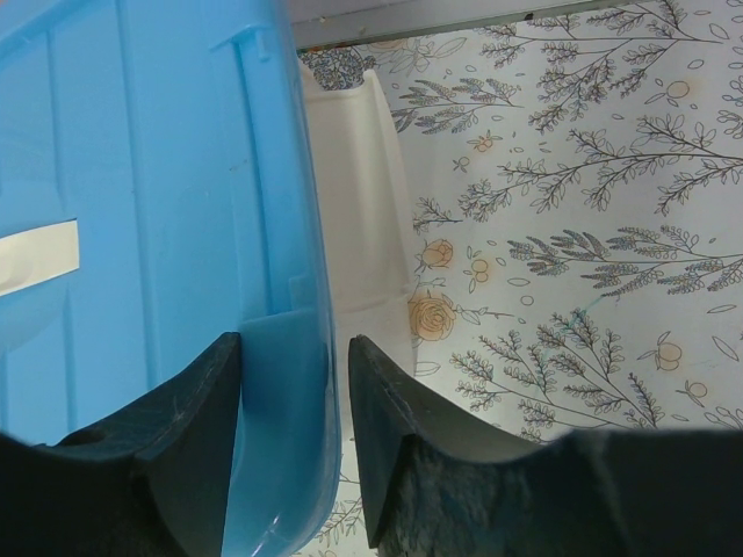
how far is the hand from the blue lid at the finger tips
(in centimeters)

around 11.7 centimeters

